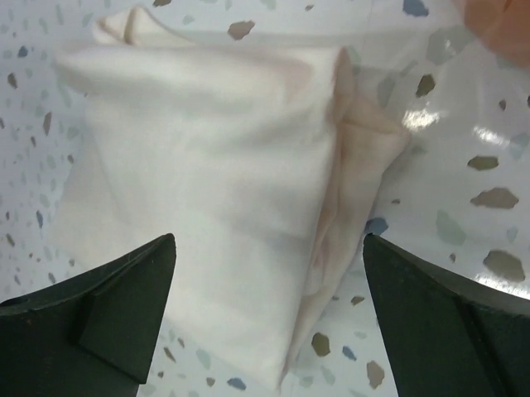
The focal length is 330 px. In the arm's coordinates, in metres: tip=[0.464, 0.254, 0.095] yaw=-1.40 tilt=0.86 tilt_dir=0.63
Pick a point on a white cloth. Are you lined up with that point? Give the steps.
White cloth: pixel (249, 153)
Where the gripper would land, going straight down: (297, 229)
Offset right in the picture ≈ -0.028 m
Offset up in the picture ≈ 0.041 m
Picture right, in the arm's axes = (cos(yaw), sin(yaw)) = (cos(-1.40), sin(-1.40)) = (0.170, -0.985)
Picture up, in the arm's axes = (-sin(yaw), cos(yaw)) = (0.985, 0.170)
Move = offset right × picture right + offset up × picture up = -0.028 × (0.170, -0.985) + 0.041 × (0.985, 0.170) = (0.036, 0.035) m
Goal = tip + move = (0.464, 0.254) + (0.036, 0.035) = (0.500, 0.289) m
Length of the move = √(0.036² + 0.035²) = 0.050 m
Lined up (within 0.02 m)? 0.050 ≥ 0.02, so no
